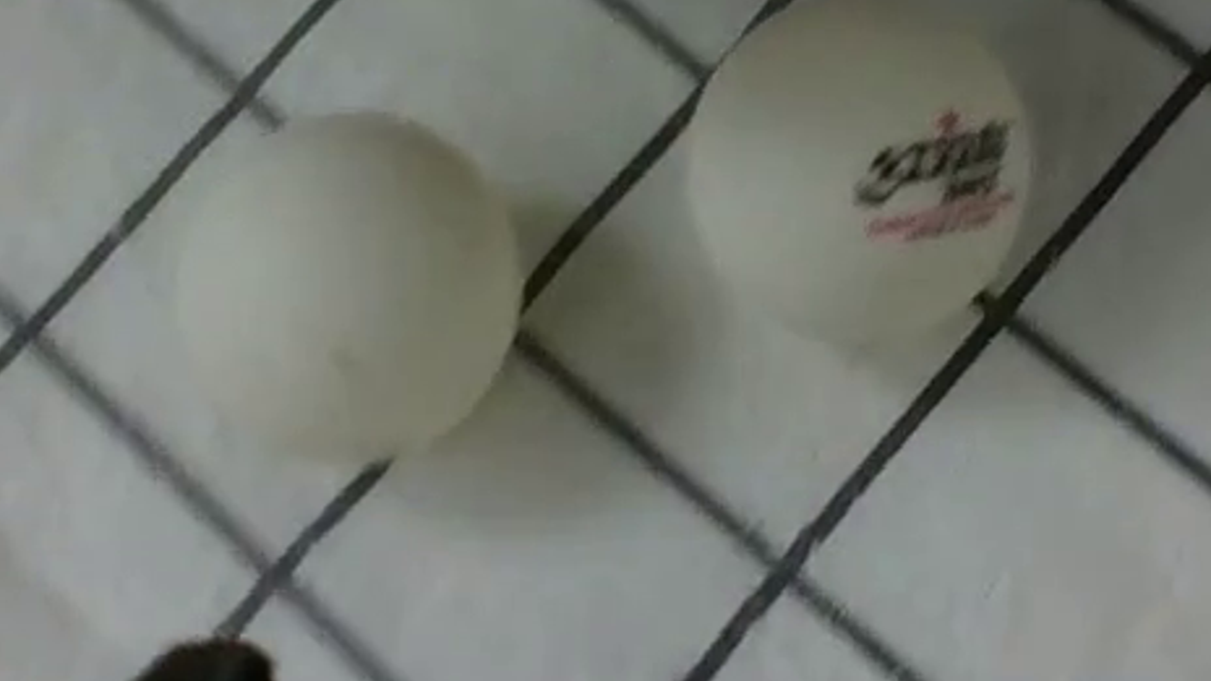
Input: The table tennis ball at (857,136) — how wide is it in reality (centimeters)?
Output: Close to 3.8 cm.
